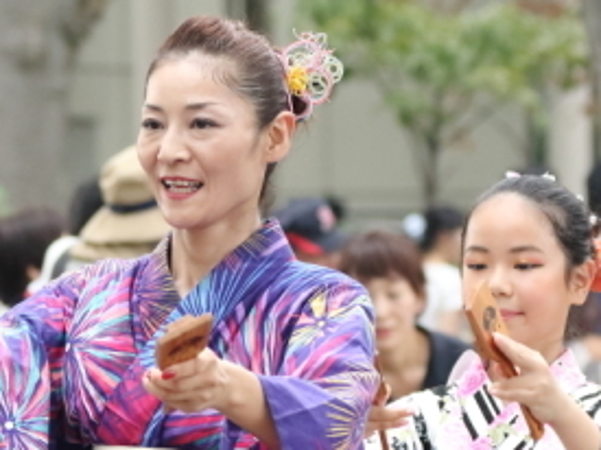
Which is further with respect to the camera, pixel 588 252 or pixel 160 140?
pixel 588 252

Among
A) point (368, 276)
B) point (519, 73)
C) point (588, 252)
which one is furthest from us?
point (519, 73)

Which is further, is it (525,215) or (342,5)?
(342,5)

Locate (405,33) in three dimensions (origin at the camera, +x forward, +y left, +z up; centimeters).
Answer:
(4083, -109, 198)

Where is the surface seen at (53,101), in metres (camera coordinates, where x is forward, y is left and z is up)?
(25.57, 1.61, 0.80)

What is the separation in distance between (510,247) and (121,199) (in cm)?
395

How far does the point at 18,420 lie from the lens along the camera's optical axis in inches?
251

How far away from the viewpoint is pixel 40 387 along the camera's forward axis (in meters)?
6.51

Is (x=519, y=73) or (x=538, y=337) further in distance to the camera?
(x=519, y=73)

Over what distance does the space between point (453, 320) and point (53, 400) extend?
827 centimetres

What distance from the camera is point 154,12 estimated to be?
3492cm

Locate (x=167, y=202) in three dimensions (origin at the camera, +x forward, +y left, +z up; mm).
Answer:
(6357, 216, 37)

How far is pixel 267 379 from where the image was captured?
18.7 feet

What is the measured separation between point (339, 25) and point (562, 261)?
1337 inches

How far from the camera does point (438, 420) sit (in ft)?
24.3

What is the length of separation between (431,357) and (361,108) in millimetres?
41285

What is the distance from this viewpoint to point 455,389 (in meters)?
7.57

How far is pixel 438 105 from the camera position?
4396 centimetres

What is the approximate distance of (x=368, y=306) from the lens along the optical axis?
6.25m

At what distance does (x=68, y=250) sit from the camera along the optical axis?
447 inches

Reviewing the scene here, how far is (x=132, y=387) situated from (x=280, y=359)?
0.91 ft

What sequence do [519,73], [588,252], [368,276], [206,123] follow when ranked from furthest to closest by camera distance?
[519,73] > [368,276] > [588,252] > [206,123]

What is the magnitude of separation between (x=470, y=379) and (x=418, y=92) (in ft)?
122
